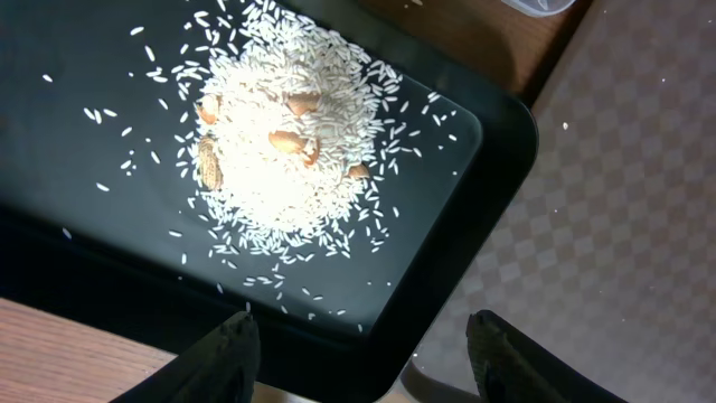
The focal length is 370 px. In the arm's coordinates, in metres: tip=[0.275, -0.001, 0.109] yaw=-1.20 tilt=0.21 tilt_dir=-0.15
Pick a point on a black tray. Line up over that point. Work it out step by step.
Black tray: pixel (83, 280)
Going straight down, the gripper lands at: (337, 207)
Error right in the picture ≈ -0.134 m
Error up in the picture ≈ -0.034 m
Picture right, in the arm's axes = (cos(yaw), sin(yaw)) = (cos(-1.20), sin(-1.20)) = (0.362, -0.932)
Picture up, in the arm's axes = (-sin(yaw), cos(yaw)) = (0.932, 0.362)
Move = error right · picture right + error up · picture up = -0.134 · (0.362, -0.932) + (-0.034) · (0.932, 0.362) = (-0.080, 0.113) m
Goal = tip + move = (0.275, -0.001) + (-0.080, 0.113) = (0.195, 0.112) m
Length of the move = √((-0.080)² + 0.113²) = 0.138 m
Already lined up (within 0.02 m)? 0.138 ≥ 0.02, so no
